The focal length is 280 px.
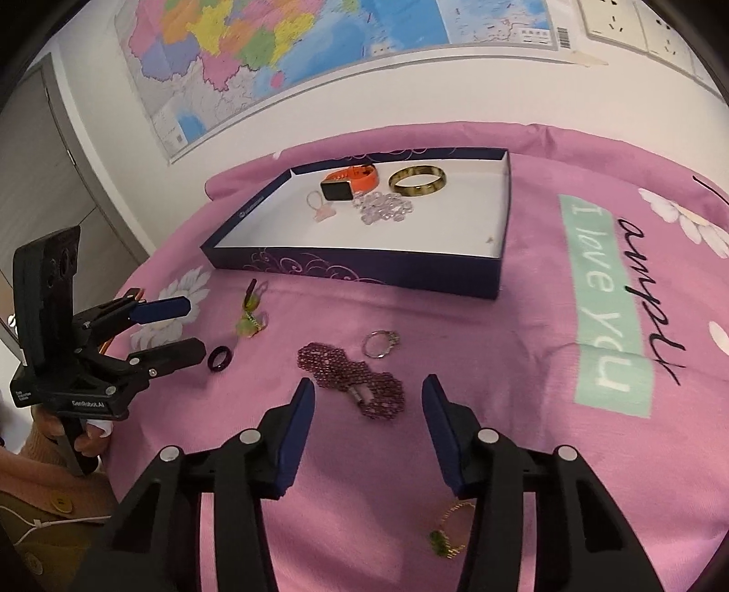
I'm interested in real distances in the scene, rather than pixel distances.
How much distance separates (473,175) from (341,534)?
0.32 metres

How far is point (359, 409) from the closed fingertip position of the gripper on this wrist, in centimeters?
1.4

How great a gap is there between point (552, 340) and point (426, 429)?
0.268 feet

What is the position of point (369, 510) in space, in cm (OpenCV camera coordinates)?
(0.1, 8.5, 10.1)

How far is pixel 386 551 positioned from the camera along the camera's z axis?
8.6 centimetres

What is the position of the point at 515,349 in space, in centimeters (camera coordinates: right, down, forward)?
(7.7, 1.8, 12.9)

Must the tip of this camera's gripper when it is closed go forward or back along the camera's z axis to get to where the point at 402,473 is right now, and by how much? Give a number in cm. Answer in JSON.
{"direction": "back", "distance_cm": 2.0}

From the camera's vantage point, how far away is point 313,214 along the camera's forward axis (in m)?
0.29

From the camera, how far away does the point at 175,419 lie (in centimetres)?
16.2

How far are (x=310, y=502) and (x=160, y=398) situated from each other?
164mm

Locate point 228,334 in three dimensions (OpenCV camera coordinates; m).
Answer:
(-0.110, 0.016, 0.204)

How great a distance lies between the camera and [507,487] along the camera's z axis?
0.172 ft

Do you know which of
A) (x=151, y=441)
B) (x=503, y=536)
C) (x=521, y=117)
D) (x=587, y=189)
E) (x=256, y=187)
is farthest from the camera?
(x=256, y=187)

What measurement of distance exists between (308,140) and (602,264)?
460 mm

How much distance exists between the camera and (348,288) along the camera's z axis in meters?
0.20

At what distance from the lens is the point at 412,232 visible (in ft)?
0.71

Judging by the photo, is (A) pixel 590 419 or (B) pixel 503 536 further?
(A) pixel 590 419

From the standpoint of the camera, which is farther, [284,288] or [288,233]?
[288,233]

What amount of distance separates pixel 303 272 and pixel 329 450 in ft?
0.46

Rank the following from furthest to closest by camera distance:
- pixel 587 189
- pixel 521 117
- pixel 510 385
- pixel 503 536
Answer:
pixel 521 117
pixel 587 189
pixel 510 385
pixel 503 536

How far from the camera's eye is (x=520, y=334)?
0.438 ft

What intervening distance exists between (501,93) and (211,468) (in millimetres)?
417

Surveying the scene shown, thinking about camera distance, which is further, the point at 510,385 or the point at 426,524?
the point at 510,385

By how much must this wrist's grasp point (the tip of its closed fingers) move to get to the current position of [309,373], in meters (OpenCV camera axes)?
(-0.034, -0.002, 0.030)

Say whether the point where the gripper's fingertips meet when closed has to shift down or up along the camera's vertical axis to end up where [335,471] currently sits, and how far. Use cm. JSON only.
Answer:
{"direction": "down", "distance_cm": 3.8}

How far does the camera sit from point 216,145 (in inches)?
18.93

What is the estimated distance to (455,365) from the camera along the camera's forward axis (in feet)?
0.45
